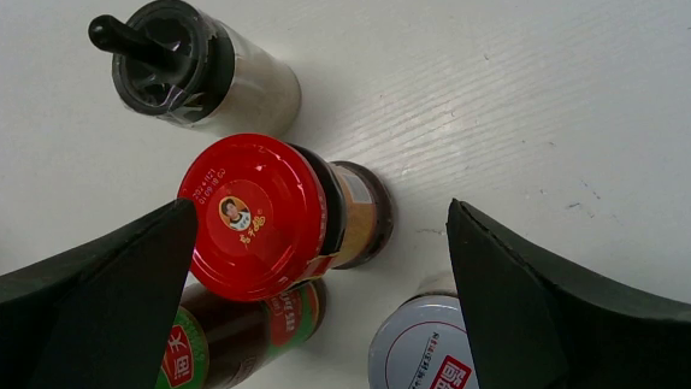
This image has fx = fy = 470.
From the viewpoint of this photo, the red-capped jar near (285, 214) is 17.7 cm away.
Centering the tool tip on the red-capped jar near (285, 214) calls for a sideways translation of 1.4 cm to the left.
